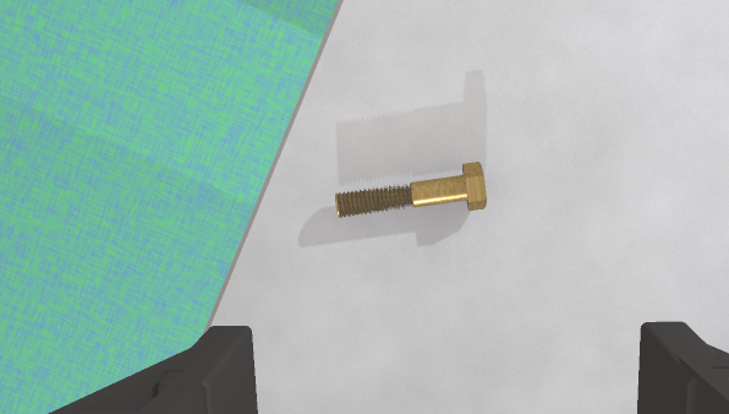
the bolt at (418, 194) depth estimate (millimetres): 265
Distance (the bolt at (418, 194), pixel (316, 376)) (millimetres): 88
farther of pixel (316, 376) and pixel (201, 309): pixel (201, 309)
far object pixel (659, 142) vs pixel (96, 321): pixel (96, 321)
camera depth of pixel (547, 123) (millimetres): 270
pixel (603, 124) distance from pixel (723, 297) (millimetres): 84
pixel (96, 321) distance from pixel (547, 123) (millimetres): 913
